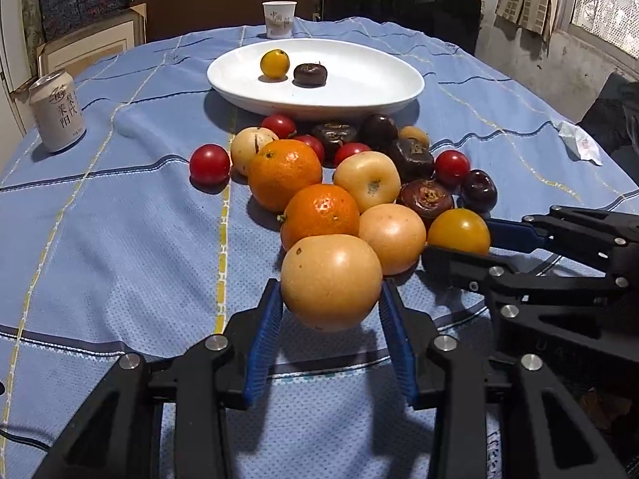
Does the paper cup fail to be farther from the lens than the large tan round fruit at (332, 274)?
no
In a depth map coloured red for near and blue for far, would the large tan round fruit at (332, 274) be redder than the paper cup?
yes
